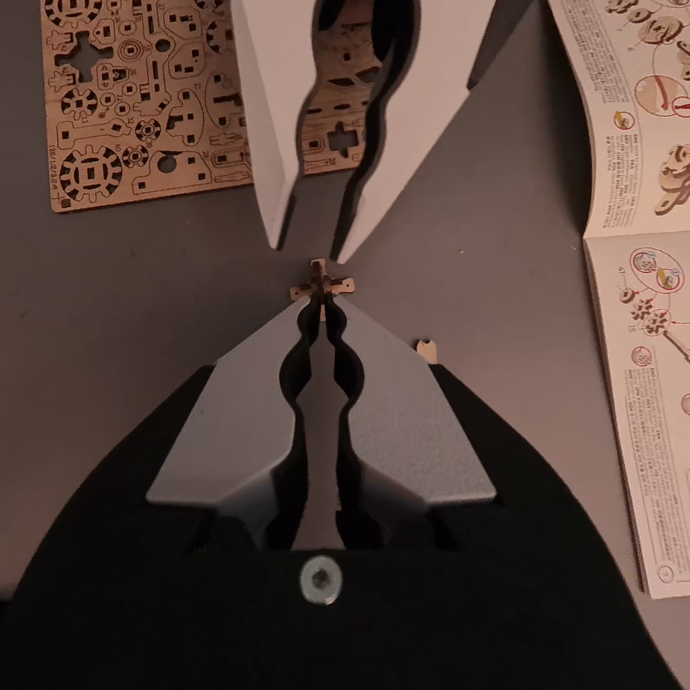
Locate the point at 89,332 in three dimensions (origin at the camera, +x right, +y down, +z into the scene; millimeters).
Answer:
(-119, -7, 162)

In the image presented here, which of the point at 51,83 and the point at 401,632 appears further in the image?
the point at 51,83

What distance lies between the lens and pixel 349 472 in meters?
0.073

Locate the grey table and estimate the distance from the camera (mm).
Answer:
(35, 316), 161 mm

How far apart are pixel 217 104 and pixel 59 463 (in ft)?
0.601

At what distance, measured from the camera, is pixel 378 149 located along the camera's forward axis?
4.15 inches

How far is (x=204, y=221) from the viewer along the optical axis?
0.552ft

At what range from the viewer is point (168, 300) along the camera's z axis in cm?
16.4

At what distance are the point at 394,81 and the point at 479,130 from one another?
0.320 ft

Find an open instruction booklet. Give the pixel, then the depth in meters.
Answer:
(667, 222), 0.171 meters

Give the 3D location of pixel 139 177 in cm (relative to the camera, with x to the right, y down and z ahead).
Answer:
(-10.1, -8.2, 16.7)

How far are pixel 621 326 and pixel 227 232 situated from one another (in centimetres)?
18.5

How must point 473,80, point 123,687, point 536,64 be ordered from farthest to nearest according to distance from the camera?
point 536,64
point 473,80
point 123,687

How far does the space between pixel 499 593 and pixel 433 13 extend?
12.9 cm

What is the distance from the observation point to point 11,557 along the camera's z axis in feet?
0.500

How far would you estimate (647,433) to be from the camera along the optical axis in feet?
0.545

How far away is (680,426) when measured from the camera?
0.167 metres

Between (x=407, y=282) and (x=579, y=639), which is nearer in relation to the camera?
(x=579, y=639)

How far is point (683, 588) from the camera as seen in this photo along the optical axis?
16.1 cm

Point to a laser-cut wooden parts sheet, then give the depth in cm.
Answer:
[129, 58], 17.1 cm
